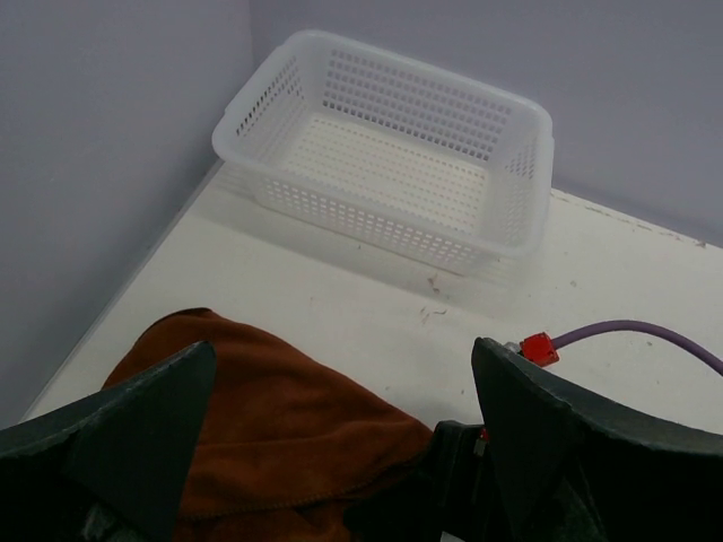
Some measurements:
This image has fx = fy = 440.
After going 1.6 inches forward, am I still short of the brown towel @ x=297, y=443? yes
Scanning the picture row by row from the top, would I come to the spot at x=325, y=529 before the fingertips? no
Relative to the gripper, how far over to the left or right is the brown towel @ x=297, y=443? 2.0 inches to the left
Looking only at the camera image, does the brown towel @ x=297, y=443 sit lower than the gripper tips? yes
